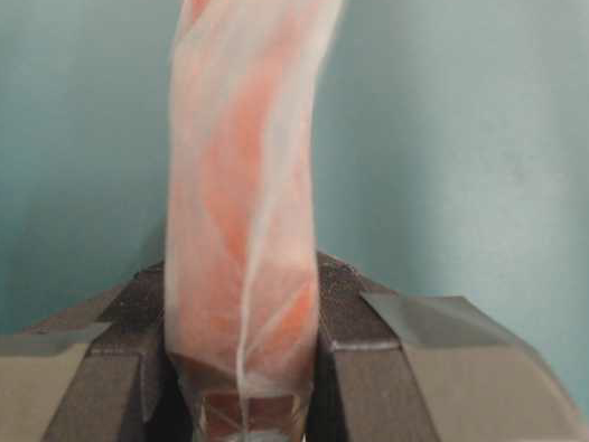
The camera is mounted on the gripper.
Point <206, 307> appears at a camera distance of 11.0 cm.
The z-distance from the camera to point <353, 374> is 8.8 cm.
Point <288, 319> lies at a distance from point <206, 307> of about 1.3 cm.
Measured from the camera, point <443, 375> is 8.7 cm away.
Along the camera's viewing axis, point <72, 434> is 7.6 cm out.
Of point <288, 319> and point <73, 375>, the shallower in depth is point <73, 375>.
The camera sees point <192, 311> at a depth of 11.1 cm.
